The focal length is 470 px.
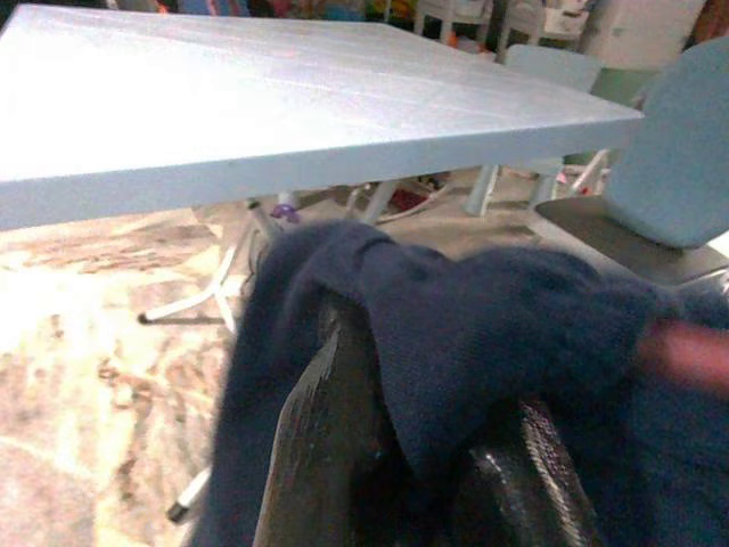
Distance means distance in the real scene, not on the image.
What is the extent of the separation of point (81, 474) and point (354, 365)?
1038 millimetres

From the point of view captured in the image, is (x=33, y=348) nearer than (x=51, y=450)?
No

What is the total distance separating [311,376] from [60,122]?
1.483 feet

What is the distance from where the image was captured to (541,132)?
0.539 metres

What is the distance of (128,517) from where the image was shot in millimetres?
821

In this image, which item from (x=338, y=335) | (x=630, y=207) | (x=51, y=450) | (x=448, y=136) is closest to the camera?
(x=338, y=335)

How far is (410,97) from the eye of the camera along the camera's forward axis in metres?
0.581

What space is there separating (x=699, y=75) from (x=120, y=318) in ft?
4.830

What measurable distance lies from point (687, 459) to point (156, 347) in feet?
3.951

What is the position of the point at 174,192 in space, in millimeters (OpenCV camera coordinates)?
(-154, -65, 368)

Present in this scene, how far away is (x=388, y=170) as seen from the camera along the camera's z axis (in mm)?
457

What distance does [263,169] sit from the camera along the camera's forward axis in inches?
15.57

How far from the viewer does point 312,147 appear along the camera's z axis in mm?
413

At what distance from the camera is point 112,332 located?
114.9 centimetres

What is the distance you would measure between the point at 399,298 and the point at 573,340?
2.5cm

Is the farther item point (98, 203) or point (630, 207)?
point (630, 207)

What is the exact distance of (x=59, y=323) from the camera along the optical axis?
1150 millimetres

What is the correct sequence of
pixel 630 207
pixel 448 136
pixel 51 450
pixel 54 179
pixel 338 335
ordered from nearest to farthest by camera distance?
pixel 338 335 < pixel 54 179 < pixel 448 136 < pixel 51 450 < pixel 630 207

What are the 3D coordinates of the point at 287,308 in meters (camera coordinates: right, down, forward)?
(-0.018, 0.008, 0.104)

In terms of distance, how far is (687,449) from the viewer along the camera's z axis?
7.9 cm

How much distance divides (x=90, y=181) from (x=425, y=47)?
765 millimetres

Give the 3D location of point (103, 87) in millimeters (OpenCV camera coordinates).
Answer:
(-289, -203, 502)

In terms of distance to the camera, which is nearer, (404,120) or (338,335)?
(338,335)
